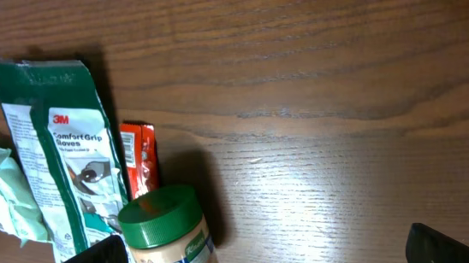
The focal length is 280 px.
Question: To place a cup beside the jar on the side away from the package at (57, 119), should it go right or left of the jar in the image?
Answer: right

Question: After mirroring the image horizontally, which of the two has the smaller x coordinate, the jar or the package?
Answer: the jar

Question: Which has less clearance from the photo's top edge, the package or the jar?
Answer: the package

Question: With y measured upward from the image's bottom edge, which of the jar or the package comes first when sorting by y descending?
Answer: the package

